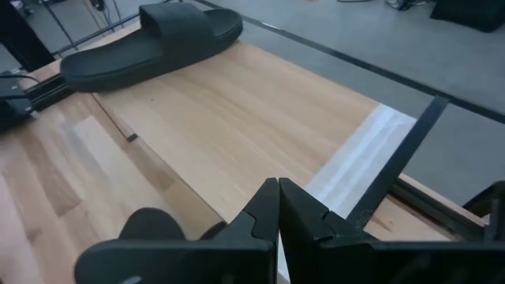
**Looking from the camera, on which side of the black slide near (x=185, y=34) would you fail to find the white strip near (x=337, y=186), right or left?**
left

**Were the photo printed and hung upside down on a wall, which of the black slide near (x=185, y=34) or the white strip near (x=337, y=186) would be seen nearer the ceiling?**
the white strip

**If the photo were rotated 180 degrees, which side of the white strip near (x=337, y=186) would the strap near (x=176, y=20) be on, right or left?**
right

